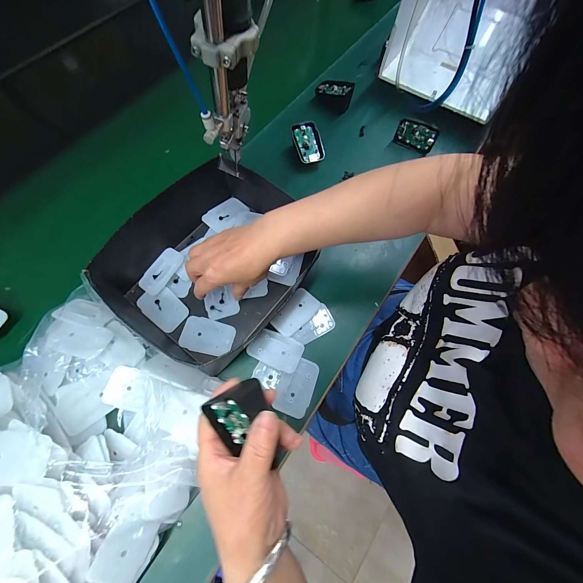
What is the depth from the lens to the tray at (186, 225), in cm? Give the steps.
Edge pixels: (280, 189), (140, 336)
True size across the line of sight ≈ 27.6 cm
Size in pixels = √((280 − 140)² + (336 − 189)²) = 203 px
Focal length ≈ 270 px
Depth = focal length × true size ÷ size in pixels = 270 × 27.6 ÷ 203 = 36.7 cm
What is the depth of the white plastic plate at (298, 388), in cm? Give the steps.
Edge pixels: (310, 360), (285, 414)
True size across the line of sight ≈ 7.5 cm
Size in pixels = √((310 − 285)² + (414 − 360)²) = 60 px
Depth = focal length × true size ÷ size in pixels = 270 × 7.5 ÷ 60 = 33.8 cm
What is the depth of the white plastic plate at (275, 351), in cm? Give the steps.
Edge pixels: (251, 341), (298, 363)
True size across the line of sight ≈ 6.9 cm
Size in pixels = √((298 − 251)² + (363 − 341)²) = 52 px
Depth = focal length × true size ÷ size in pixels = 270 × 6.9 ÷ 52 = 35.8 cm
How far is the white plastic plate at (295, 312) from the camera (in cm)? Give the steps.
Edge pixels: (311, 294), (279, 333)
True size across the line of sight ≈ 7.0 cm
Size in pixels = √((311 − 279)² + (333 − 294)²) = 50 px
Depth = focal length × true size ÷ size in pixels = 270 × 7.0 ÷ 50 = 37.8 cm
